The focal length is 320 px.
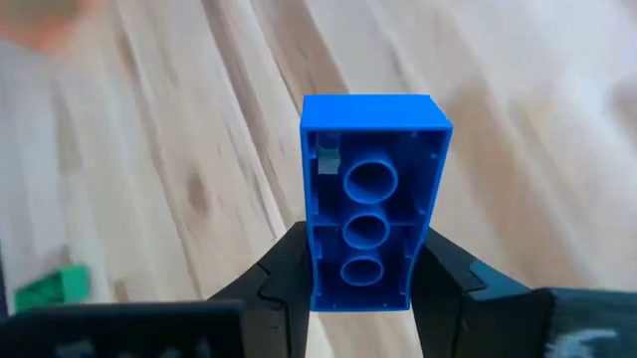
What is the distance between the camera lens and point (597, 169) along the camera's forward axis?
194mm

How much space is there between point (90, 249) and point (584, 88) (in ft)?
1.38

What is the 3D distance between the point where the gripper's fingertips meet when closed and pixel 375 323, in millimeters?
139

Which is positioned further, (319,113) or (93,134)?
(93,134)

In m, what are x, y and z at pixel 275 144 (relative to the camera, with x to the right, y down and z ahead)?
(-0.040, -0.028, 0.261)

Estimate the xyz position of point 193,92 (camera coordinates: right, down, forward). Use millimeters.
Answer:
(-120, -79, 294)

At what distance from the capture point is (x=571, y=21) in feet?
0.69

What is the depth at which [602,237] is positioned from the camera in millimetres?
188

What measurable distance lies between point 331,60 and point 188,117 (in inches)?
5.48

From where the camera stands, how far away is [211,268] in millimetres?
263

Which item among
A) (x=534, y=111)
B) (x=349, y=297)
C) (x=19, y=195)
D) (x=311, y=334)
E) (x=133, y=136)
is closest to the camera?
(x=349, y=297)

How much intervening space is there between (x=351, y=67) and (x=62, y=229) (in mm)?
323

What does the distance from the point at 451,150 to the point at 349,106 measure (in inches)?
6.49

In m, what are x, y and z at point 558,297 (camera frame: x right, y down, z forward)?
(0.027, 0.014, 0.037)

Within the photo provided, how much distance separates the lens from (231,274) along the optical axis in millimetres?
257

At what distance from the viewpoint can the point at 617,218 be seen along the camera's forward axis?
0.19 metres

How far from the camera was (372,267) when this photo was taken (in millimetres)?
93

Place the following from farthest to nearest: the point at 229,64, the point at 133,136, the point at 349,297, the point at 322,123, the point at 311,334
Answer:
the point at 133,136 → the point at 229,64 → the point at 311,334 → the point at 349,297 → the point at 322,123

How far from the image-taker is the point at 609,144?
0.19 meters

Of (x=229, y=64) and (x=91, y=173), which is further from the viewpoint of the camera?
(x=91, y=173)

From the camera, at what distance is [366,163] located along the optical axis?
8.0 cm

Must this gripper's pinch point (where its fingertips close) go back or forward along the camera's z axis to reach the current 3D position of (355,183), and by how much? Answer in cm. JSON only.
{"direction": "back", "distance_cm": 3.1}

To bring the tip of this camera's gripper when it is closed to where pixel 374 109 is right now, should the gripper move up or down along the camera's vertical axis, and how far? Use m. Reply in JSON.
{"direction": "up", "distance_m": 0.035}

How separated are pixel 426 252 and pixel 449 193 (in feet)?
0.49

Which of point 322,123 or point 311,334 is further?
point 311,334

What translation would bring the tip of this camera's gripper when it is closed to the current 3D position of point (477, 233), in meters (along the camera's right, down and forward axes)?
(0.089, 0.017, 0.099)

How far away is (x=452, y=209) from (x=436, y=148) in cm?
15.9
